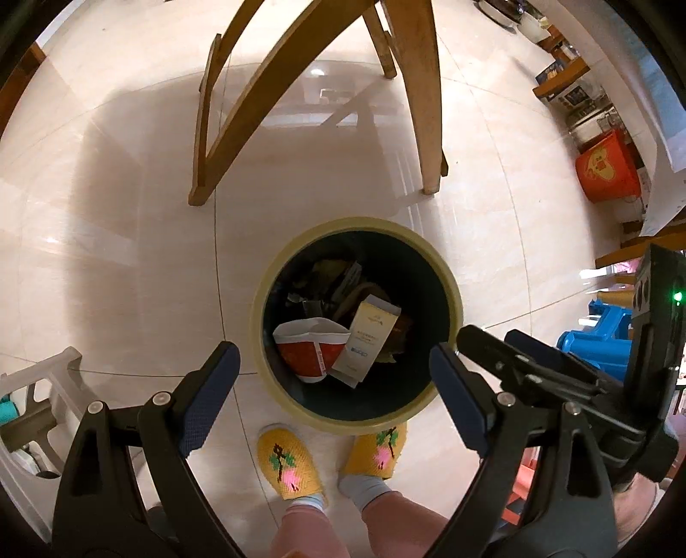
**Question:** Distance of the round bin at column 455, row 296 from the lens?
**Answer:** 10.7 inches

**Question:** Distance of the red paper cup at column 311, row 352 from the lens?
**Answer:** 13.7 inches

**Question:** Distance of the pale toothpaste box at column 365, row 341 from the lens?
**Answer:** 14.1 inches

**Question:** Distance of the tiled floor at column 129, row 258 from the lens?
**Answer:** 18.5 inches

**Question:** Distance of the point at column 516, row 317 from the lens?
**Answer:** 23.6 inches

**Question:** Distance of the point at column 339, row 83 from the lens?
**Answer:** 22.9 inches

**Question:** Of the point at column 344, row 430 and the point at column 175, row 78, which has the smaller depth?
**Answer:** the point at column 344, row 430

